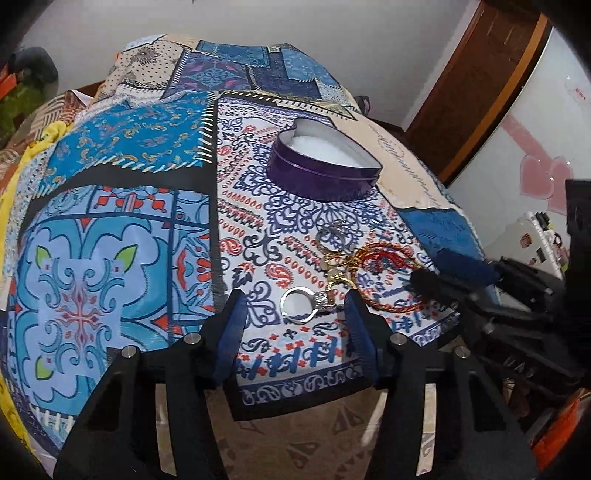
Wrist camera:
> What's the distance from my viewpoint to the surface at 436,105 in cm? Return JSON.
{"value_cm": 151}
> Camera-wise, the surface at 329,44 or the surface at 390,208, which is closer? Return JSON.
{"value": "surface at 390,208"}
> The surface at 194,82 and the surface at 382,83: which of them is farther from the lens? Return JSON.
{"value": "surface at 382,83"}
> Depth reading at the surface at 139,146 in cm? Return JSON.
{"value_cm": 17}
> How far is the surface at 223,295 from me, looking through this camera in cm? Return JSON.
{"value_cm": 13}
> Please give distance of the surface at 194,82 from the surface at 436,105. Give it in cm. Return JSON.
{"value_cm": 205}
